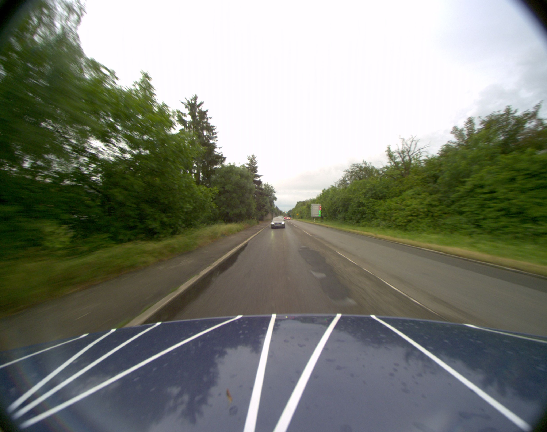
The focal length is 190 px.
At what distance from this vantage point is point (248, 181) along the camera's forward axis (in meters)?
22.6

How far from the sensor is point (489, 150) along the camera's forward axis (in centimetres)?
1404

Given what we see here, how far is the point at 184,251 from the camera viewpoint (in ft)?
27.3

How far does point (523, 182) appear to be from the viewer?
9.88m

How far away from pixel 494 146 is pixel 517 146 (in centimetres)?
124

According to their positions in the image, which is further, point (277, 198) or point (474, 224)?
point (277, 198)

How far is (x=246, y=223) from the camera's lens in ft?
81.5

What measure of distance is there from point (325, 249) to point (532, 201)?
10.3 metres

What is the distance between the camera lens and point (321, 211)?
50.5m

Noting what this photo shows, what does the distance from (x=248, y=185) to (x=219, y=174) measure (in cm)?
328

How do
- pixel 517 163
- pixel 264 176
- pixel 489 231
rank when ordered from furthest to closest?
pixel 264 176
pixel 517 163
pixel 489 231

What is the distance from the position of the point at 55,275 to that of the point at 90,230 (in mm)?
4888

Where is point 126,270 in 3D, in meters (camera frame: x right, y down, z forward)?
(-3.84, 1.36, 4.99)

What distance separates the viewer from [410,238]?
505 inches

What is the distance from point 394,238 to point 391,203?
841 centimetres

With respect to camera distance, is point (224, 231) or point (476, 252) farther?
point (224, 231)

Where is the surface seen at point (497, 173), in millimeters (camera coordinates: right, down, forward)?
(13259, -2673, 11436)

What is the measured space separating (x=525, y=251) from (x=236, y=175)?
2115 cm

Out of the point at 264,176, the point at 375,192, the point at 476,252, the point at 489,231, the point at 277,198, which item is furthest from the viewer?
the point at 277,198

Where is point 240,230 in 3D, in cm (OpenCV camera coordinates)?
(-349, 123, 1986)

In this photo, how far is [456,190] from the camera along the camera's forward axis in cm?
1404

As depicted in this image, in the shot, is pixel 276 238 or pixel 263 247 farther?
pixel 276 238

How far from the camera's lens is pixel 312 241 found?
1137cm
